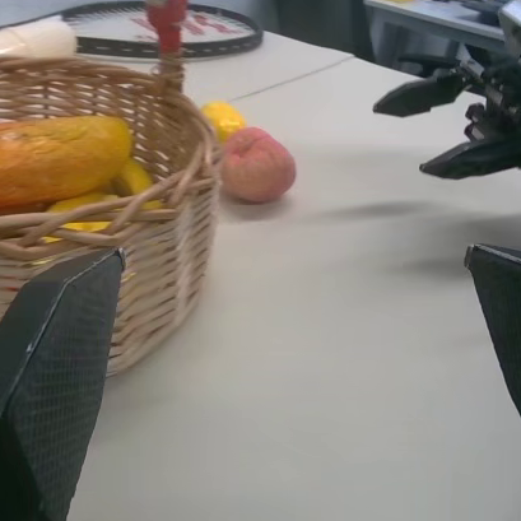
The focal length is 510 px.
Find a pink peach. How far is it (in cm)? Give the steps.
Location: (257, 167)
Endpoints: (258, 129), (258, 201)
Apparent size = 201 - 129 = 72 px
Physical size: about 5.7 cm
Distance from the camera = focal length * physical size / apparent size = 510 * 5.7 / 72 = 40.4 cm
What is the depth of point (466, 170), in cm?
36.1
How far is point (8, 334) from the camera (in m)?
0.066
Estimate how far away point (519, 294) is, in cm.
8.2
